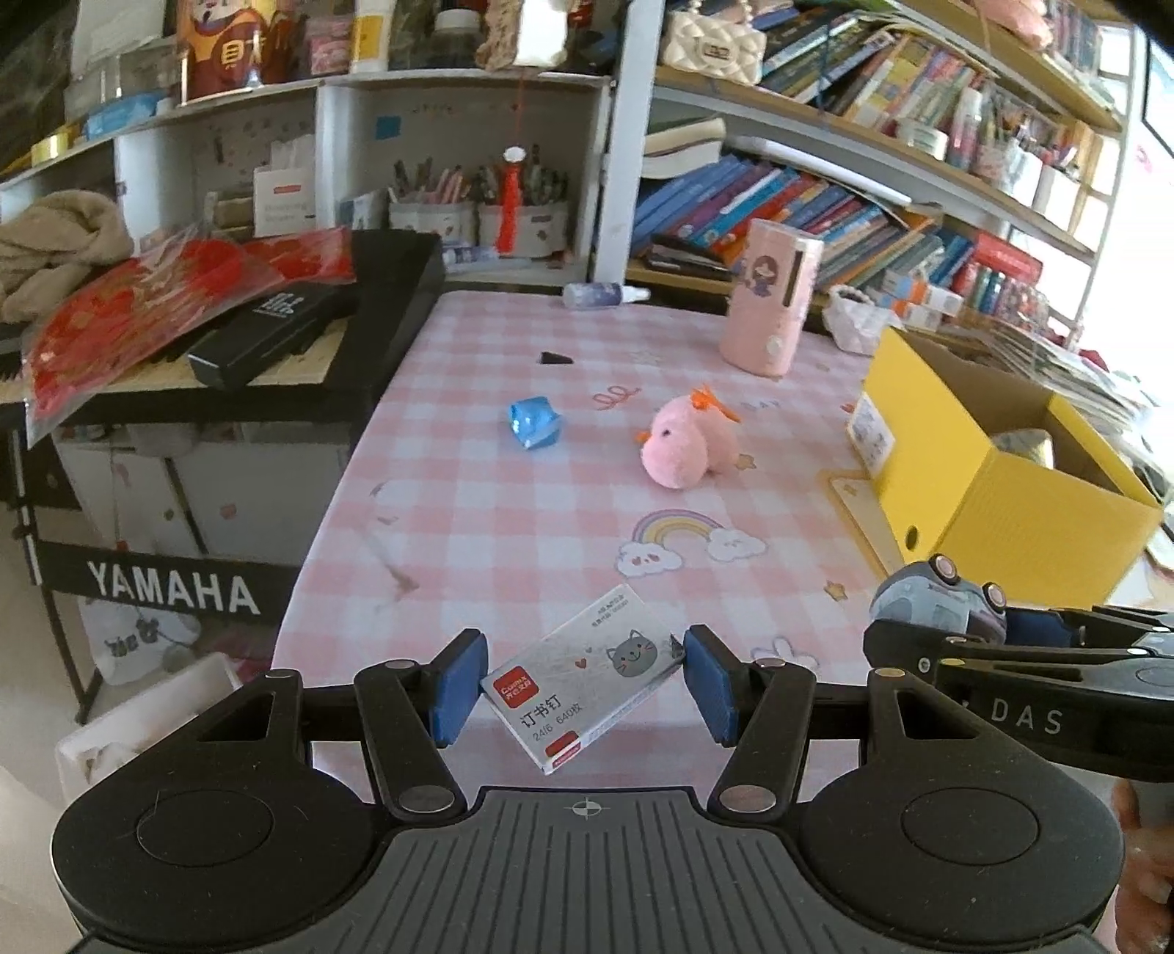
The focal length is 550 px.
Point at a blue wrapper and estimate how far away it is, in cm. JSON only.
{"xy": [536, 425], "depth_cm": 39.8}
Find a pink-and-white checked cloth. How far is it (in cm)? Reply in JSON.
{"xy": [450, 528], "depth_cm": 32.8}
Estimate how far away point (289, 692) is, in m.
0.081
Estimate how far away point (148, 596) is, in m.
0.714
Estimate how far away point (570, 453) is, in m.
0.404
